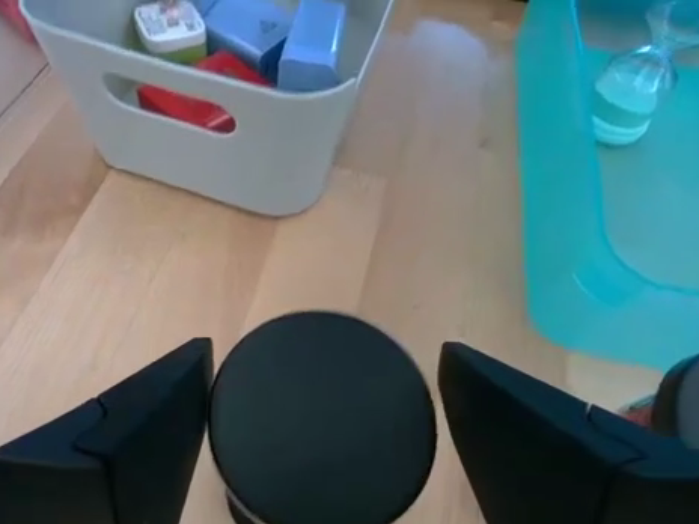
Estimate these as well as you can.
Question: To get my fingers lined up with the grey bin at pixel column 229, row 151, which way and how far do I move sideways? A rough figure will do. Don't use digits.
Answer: left: three centimetres

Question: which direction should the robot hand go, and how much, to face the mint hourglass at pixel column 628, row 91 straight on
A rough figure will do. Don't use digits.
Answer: right: eighteen centimetres, up: six centimetres

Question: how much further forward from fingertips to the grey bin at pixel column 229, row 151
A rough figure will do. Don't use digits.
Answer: eleven centimetres

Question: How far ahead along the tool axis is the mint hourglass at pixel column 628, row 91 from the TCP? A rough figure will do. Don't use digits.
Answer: nineteen centimetres

